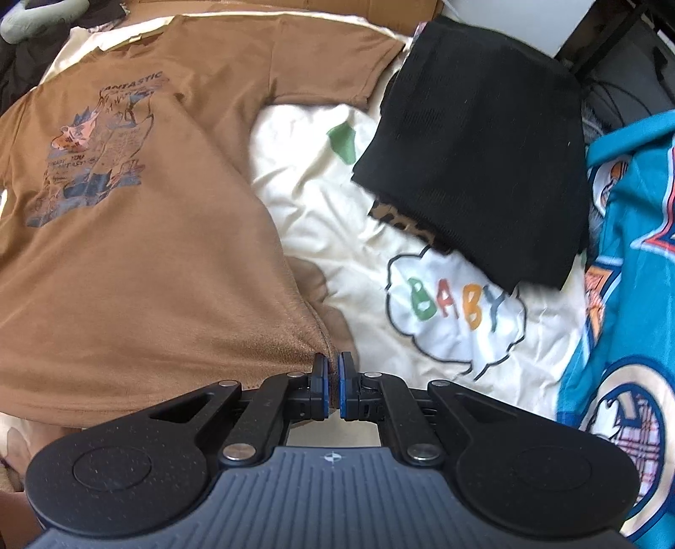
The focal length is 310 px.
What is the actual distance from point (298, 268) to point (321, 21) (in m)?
0.413

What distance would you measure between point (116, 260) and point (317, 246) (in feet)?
0.666

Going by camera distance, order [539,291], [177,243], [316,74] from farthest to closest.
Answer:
[316,74]
[539,291]
[177,243]

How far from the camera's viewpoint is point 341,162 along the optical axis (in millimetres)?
330

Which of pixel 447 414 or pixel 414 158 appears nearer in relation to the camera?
pixel 447 414

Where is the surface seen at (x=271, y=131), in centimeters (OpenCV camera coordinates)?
(-7.3, -18.0, 33.6)

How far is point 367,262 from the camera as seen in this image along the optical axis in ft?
0.997

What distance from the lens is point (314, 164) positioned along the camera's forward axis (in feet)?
1.037

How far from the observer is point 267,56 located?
354mm

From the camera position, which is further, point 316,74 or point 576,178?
point 316,74

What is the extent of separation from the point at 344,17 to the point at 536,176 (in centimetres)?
39.3

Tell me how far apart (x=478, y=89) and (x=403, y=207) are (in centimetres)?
15.6

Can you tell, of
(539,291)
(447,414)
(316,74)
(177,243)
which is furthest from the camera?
(316,74)

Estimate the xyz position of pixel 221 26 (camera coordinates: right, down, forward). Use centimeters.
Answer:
(-18.9, -43.5, 37.0)

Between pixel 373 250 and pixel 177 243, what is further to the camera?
pixel 373 250

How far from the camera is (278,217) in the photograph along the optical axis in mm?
311

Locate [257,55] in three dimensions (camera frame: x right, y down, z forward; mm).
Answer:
(-109, -329, 354)

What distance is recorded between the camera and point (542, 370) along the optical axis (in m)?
0.293

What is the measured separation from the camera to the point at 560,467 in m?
0.041

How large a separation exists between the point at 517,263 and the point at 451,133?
14.3 cm

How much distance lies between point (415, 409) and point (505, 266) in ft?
0.848

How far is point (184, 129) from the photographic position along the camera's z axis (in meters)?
0.292

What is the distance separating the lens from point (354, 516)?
1.55 inches
